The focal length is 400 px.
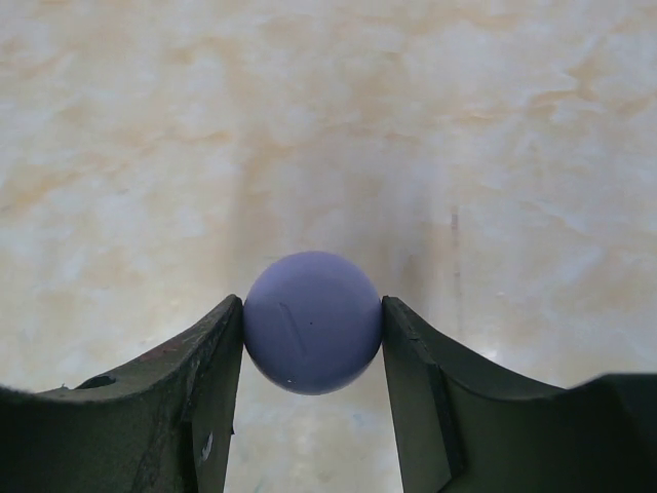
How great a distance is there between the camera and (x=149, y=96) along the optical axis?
9.53 inches

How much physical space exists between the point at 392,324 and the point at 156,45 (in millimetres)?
226

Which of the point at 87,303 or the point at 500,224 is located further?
the point at 87,303

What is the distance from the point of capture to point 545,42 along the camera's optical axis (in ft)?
0.659

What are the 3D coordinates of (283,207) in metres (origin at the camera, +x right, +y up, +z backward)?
(-0.024, 0.023, -0.220)

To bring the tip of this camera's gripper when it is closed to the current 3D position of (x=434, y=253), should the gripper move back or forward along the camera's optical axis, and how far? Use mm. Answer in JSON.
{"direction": "forward", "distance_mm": 54}

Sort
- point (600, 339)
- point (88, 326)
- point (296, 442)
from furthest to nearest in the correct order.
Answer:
point (88, 326)
point (296, 442)
point (600, 339)

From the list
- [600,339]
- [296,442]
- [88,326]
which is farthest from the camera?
[88,326]

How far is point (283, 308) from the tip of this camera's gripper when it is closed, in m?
0.022

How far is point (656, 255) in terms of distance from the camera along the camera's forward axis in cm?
18.4

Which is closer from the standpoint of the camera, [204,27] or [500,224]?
[500,224]

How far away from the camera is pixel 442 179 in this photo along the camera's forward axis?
8.09 inches

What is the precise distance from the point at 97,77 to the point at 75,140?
42 millimetres

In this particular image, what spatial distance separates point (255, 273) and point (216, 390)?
4.78 inches

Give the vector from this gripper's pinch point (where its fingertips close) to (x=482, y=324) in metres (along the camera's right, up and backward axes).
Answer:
(0.079, -0.016, -0.047)

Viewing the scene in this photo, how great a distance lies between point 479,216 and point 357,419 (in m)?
0.120

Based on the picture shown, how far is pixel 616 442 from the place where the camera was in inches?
1.52

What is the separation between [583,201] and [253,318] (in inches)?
6.53

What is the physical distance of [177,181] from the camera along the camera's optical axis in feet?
0.767

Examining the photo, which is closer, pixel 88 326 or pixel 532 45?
pixel 532 45

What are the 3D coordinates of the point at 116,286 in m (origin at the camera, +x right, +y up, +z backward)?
(-0.125, -0.021, -0.236)

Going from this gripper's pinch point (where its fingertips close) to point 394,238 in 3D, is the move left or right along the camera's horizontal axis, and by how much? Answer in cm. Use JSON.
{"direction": "right", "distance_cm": 3.8}

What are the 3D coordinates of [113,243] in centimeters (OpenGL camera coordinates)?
(-12.8, 0.4, -23.9)

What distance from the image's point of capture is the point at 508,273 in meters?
0.196

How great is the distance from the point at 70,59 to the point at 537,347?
1.055 feet

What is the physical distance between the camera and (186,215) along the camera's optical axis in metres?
0.231

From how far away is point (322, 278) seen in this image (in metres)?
0.134
